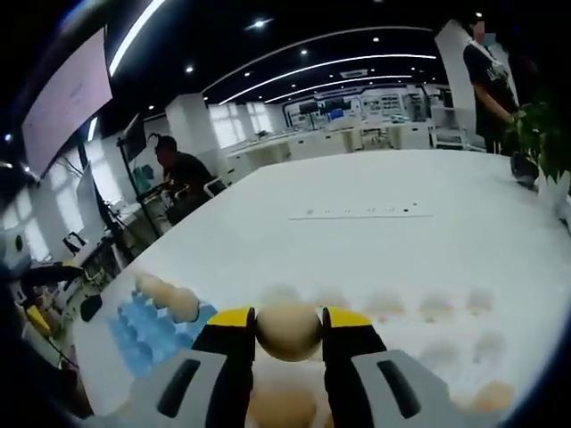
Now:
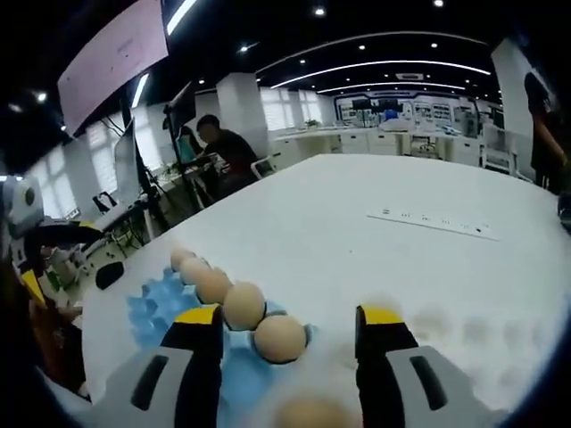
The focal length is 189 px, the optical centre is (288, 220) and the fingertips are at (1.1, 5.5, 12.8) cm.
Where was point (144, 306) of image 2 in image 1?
[125, 334]
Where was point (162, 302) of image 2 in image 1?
[141, 328]
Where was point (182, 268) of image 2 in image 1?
[153, 294]
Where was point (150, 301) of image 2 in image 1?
[130, 329]
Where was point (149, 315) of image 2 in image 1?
[132, 341]
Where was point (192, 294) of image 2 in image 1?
[165, 316]
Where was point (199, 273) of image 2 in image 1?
[168, 296]
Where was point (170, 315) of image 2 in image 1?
[152, 338]
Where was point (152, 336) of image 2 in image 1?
[139, 361]
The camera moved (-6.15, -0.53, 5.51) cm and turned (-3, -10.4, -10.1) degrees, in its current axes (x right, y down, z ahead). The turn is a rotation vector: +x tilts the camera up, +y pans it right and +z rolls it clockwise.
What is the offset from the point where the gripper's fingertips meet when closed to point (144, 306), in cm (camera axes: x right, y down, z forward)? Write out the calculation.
Match in image 1: (125, 334)
Lens distortion: too large to triangulate
Depth ≈ 18.0 cm
Right of the camera ≈ -19.7 cm
Down from the camera ≈ 11.6 cm
From the fingertips = (right, down, depth) − fingertips = (-19.7, 11.6, 18.0) − (1.1, 5.5, 12.8) = (-20.8, 6.1, 5.2) cm
If I closed now, would that point be between the fingertips? no
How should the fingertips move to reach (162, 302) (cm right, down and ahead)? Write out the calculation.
Match in image 1: (141, 328)
Lens distortion: too large to triangulate
Depth ≈ 17.9 cm
Right of the camera ≈ -15.6 cm
Down from the camera ≈ 10.2 cm
From the fingertips = (right, down, depth) − fingertips = (-15.6, 10.2, 17.9) − (1.1, 5.5, 12.8) = (-16.7, 4.7, 5.1) cm
If I closed now, would that point be between the fingertips? no
